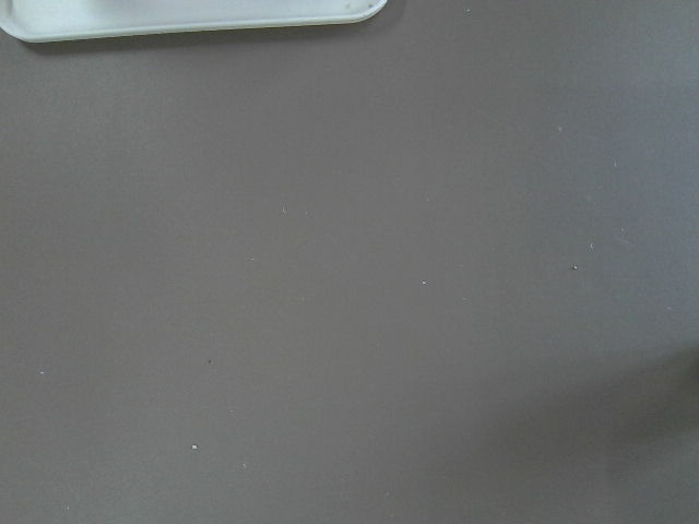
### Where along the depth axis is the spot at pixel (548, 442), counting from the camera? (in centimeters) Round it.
about 35 centimeters

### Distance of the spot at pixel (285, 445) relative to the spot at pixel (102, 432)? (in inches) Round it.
about 5 inches

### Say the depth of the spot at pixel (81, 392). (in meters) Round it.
about 0.37 meters

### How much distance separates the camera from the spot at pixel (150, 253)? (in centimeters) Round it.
about 38 centimeters

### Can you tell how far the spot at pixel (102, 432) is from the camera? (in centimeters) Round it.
about 37 centimeters

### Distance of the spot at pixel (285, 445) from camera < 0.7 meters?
yes

